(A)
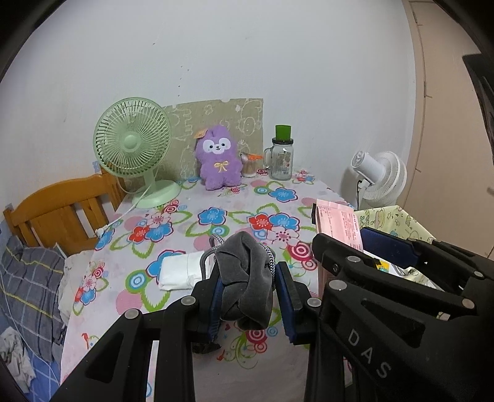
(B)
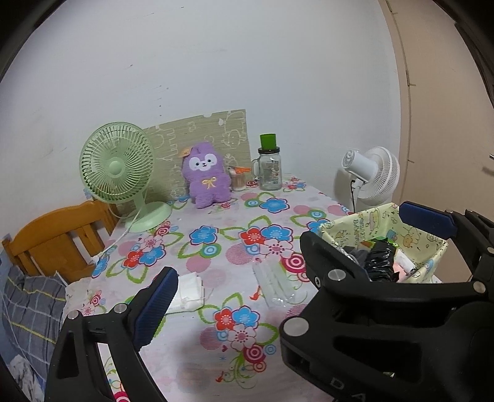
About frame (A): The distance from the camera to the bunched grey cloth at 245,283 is 0.096 metres.
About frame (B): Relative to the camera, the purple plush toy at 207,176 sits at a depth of 0.572 metres.
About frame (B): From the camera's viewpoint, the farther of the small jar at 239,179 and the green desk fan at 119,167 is the small jar.
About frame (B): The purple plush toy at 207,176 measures 0.132 metres across.
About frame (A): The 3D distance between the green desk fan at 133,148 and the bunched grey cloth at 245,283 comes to 0.449 metres.
